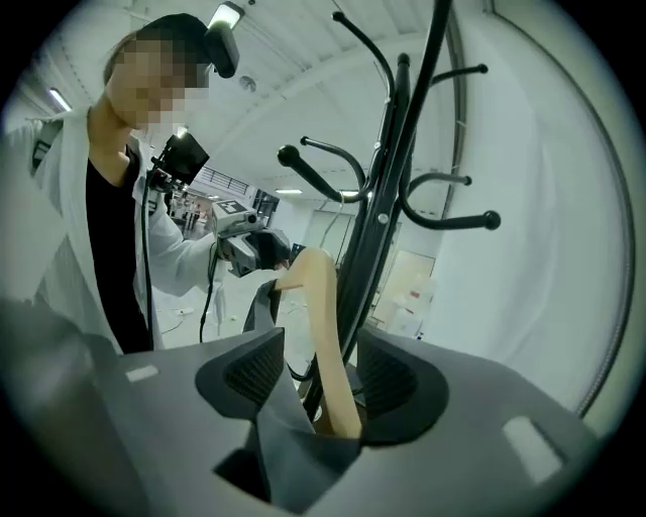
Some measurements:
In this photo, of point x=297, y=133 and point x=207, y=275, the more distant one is point x=297, y=133.
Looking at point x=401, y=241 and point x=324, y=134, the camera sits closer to point x=324, y=134.
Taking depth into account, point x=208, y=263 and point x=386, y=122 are 0.43 m apart.
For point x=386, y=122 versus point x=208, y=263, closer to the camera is point x=386, y=122.
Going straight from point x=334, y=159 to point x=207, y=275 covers 3.12 m.
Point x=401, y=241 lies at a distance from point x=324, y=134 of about 3.39 m.
